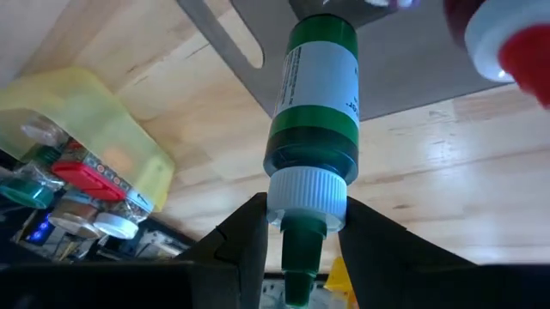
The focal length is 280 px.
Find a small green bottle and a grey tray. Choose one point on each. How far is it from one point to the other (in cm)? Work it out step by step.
Small green bottle: pixel (312, 153), depth ~ 9.0 cm
Grey tray: pixel (417, 71), depth ~ 20.5 cm
Offset in the image plane ~ 11.1 cm
Depth offset = 20.5 - 9.0 = 11.5 cm
Straight-line distance = sqrt(offset in the image plane**2 + depth offset**2) = sqrt(11.1**2 + 11.5**2) = 16.0 cm
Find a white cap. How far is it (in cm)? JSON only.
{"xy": [117, 227], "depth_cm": 30.3}
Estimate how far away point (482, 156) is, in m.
0.259
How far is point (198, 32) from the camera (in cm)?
21.7
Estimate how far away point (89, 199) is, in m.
0.317
